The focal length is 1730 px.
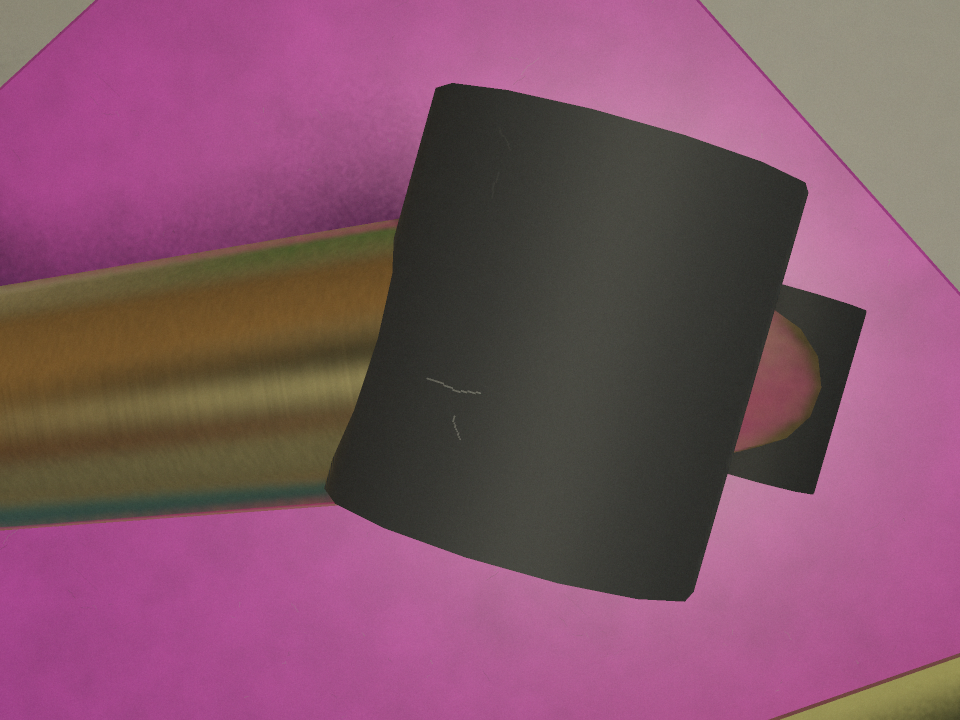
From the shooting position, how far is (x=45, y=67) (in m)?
1.00

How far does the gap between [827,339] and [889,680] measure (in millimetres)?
299

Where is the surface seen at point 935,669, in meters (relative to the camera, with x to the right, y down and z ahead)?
(0.262, 0.178, 0.993)

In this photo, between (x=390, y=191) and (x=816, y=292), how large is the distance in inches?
9.92

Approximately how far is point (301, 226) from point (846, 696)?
16.32 inches

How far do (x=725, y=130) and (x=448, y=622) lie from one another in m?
0.33

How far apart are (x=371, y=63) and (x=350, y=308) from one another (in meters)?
0.65

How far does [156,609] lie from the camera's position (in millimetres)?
1006

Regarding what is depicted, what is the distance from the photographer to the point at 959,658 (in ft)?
3.25

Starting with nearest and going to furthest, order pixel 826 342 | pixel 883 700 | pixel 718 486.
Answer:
pixel 718 486, pixel 826 342, pixel 883 700

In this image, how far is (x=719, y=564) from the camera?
3.282 feet

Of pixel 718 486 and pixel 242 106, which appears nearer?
pixel 718 486

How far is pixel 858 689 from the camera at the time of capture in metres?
1.00

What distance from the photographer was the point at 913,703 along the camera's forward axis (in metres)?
0.99

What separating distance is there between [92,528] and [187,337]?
65.1 centimetres

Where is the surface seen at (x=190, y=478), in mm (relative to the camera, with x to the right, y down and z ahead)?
(-66, 27, 391)

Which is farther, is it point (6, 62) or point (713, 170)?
point (6, 62)

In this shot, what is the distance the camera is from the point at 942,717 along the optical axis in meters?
0.99

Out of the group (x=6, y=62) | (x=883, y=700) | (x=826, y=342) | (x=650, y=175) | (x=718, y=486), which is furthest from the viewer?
(x=6, y=62)

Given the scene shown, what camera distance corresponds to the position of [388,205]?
1.00 meters

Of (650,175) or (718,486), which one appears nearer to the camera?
(650,175)

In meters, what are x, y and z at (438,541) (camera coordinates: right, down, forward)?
(-0.008, 0.035, 0.334)

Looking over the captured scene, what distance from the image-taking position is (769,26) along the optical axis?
177.8 cm
